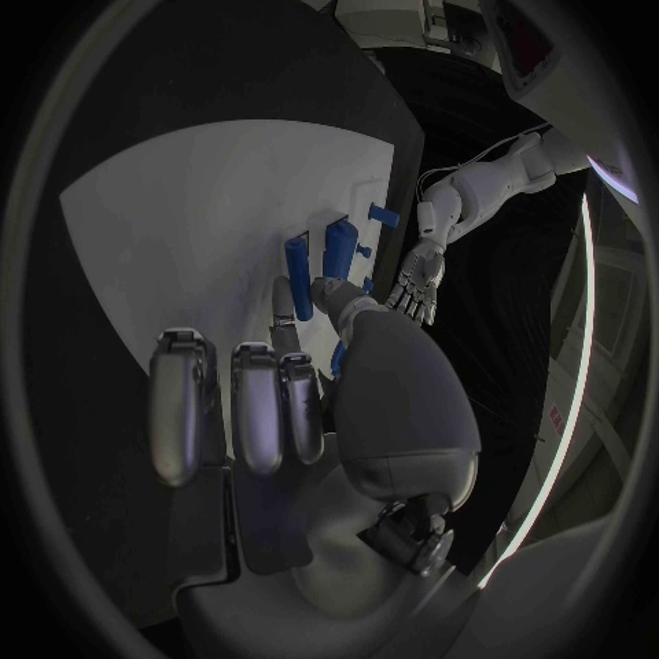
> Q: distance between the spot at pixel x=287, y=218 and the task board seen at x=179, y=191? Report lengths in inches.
Roughly 3.2 inches.
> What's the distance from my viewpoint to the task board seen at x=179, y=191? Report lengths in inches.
That's 2.4 inches.
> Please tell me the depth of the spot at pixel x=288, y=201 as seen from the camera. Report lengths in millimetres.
The camera is 125 millimetres from the spot at pixel x=288, y=201.
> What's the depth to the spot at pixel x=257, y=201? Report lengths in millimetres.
Its depth is about 103 millimetres.
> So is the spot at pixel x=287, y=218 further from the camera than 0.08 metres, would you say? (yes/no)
Yes
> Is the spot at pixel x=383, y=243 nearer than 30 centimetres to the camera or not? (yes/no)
No
